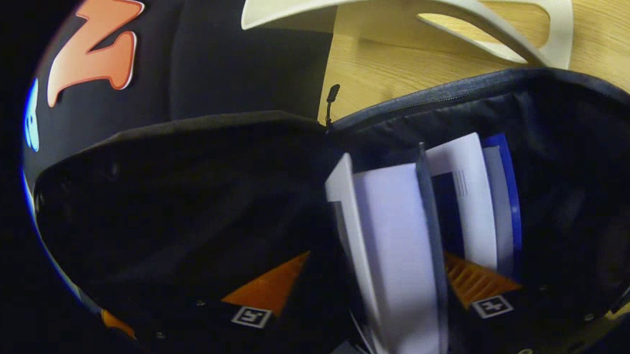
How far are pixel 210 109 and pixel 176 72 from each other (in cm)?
11.2

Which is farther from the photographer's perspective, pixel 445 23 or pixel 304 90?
pixel 304 90

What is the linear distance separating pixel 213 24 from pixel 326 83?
28.0 cm

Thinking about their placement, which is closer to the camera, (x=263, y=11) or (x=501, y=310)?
(x=501, y=310)

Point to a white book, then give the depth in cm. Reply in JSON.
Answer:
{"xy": [399, 239], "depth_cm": 8.1}

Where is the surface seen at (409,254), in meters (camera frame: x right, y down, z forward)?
(0.036, 0.035, 0.080)

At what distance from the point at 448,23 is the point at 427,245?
219mm

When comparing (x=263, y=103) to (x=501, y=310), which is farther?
(x=263, y=103)

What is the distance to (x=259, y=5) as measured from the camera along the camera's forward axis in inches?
6.36

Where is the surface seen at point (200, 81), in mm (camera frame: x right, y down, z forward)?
(-221, -188, 352)

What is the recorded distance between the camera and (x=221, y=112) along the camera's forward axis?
39.4 cm

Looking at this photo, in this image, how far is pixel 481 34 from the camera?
0.389ft

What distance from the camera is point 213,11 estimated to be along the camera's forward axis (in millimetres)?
290

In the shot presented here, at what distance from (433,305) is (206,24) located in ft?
1.680

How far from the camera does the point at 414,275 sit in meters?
0.079

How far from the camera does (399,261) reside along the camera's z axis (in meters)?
0.081

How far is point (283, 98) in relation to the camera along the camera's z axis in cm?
43.1

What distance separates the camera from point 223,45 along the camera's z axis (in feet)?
1.106
